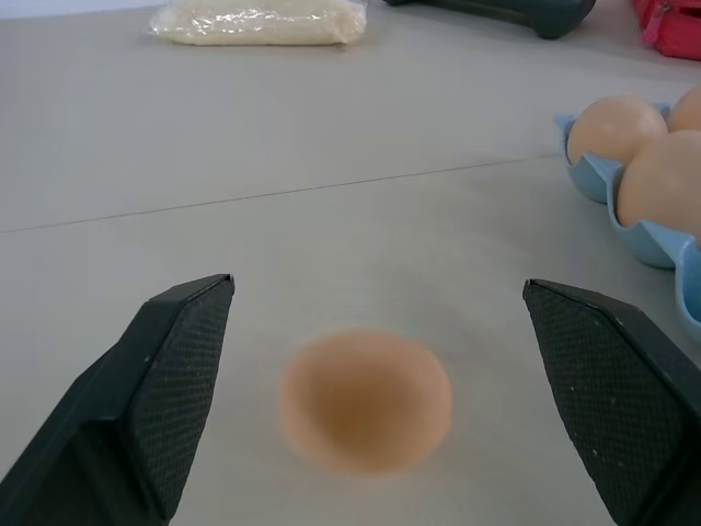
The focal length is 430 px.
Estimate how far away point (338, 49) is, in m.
0.387
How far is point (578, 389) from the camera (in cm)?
7.8
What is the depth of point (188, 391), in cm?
7.3
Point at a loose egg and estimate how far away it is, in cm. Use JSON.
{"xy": [364, 402], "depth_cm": 12.6}
